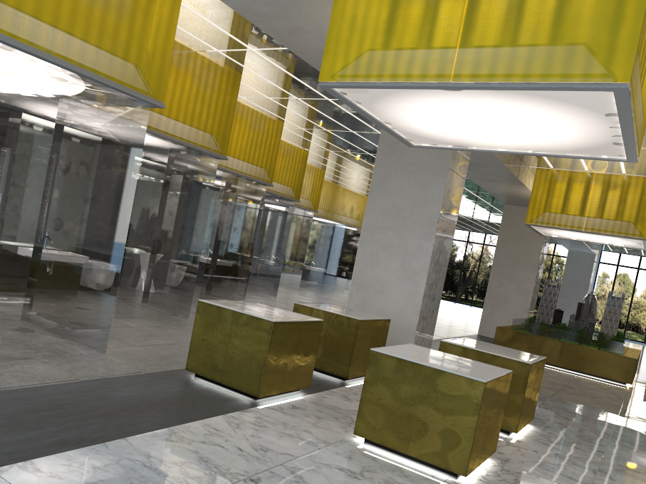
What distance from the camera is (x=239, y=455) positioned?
608 centimetres

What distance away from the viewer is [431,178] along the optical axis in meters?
13.7

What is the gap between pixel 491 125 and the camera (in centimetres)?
840

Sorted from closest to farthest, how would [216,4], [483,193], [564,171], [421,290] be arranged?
[216,4]
[421,290]
[564,171]
[483,193]

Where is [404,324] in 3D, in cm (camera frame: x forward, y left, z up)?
(1368, -166, -176)

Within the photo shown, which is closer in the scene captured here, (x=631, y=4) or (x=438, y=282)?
(x=631, y=4)

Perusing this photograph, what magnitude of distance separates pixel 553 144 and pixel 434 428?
4208 millimetres

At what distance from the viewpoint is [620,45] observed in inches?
245

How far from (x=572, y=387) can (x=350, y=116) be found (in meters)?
8.82

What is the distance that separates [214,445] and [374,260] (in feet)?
27.5

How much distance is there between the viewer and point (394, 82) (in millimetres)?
7101

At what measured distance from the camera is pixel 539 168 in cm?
2061

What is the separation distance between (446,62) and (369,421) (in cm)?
412

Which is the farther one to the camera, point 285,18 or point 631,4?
point 285,18

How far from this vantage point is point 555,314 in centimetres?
2384

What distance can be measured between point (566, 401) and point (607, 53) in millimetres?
9875

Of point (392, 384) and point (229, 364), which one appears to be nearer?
point (392, 384)

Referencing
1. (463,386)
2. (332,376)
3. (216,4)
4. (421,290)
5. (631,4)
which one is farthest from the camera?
(421,290)

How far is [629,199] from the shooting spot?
19562 mm

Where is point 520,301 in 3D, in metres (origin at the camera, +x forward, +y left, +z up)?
(26.16, -7.48, -2.35)

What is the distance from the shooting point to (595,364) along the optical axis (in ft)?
65.0

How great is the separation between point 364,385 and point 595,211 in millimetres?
14546

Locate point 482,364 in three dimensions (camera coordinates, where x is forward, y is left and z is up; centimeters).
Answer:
(836, -196, -156)
